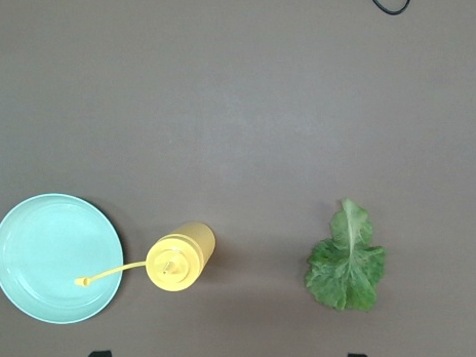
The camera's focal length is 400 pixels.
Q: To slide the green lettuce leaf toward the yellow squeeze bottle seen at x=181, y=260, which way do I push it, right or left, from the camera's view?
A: Left
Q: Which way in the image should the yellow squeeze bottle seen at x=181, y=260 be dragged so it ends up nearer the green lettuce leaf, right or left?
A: Right
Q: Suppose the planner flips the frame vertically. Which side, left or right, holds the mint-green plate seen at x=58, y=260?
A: Left
